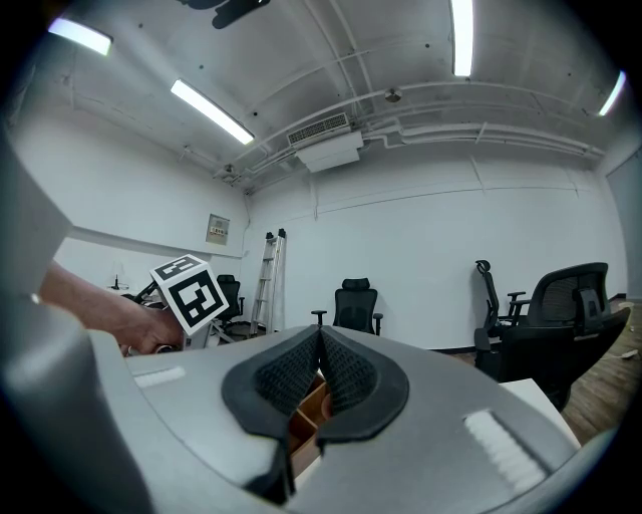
Query: Camera distance of the surface at <329, 184>, in centimeters? No need to be exact. Spell it out.
Result: seven hundred thirty-one centimetres
Query: how far between the surface at <329, 184> and the surface at <239, 308>
Measure in centimeters. No need to be exact. Spell it out.
Result: seven hundred eighty-eight centimetres
Query: For this image, determine the depth of the surface at <253, 161>. Measure in centimeters. No need to be exact. Spell it out.
Result: seven hundred forty-two centimetres
Query: closest to cam between the surface at <239, 308> and the surface at <241, 216>?
Result: the surface at <239, 308>
Query: Work out which of the surface at <240, 239> and the surface at <386, 197> is closer to the camera.
Result: the surface at <386, 197>
